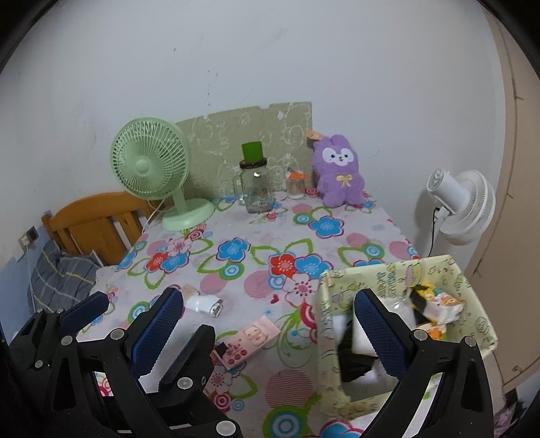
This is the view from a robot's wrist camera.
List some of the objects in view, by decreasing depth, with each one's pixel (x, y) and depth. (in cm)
glass mason jar: [256, 193]; 52.7 cm
purple plush toy: [334, 162]; 51.6 cm
green desk fan: [150, 157]; 38.5 cm
pink box: [240, 346]; 24.7 cm

